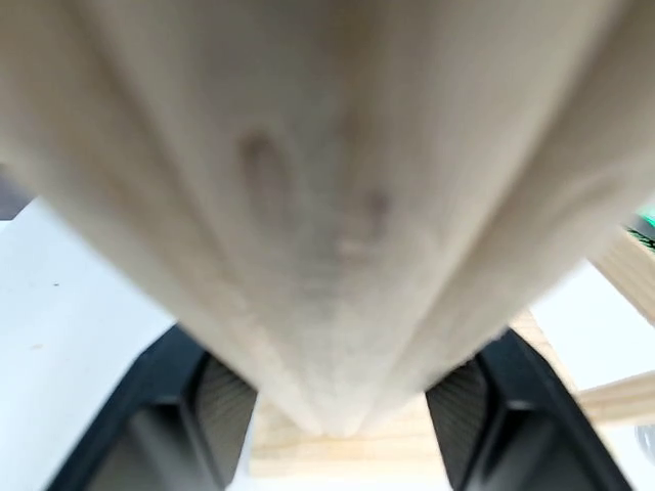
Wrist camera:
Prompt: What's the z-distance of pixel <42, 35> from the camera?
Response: 37mm

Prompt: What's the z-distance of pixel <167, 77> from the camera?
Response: 37mm

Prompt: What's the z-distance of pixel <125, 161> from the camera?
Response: 41mm

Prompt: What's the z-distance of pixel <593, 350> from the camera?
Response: 289mm

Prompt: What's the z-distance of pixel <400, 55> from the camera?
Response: 37mm

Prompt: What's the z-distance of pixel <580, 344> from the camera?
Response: 294mm

